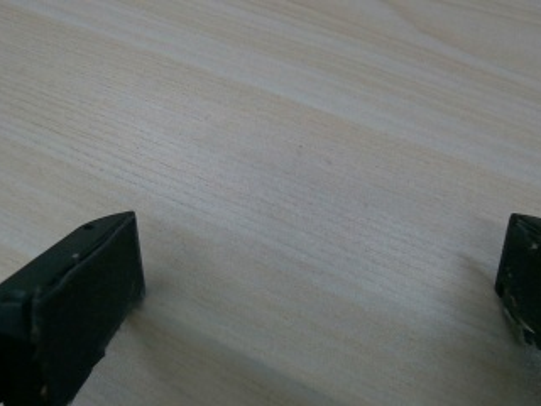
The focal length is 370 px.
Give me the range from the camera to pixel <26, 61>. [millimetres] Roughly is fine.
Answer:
145 millimetres
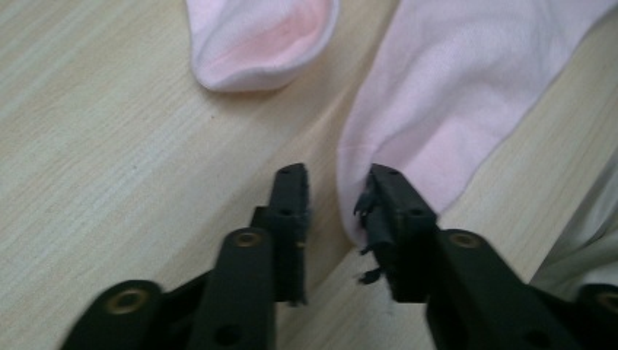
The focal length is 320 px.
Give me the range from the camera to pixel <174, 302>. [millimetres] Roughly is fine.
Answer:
64 millimetres
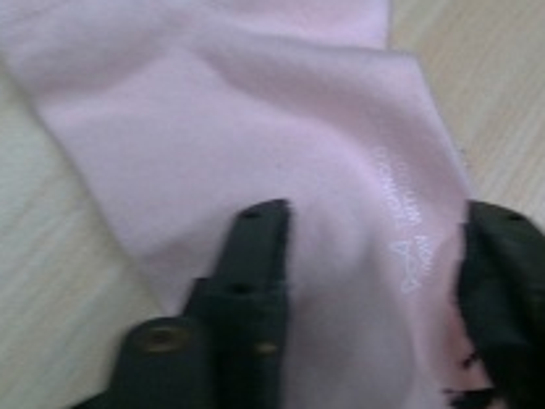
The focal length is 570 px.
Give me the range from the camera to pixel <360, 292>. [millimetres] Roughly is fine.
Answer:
99 millimetres
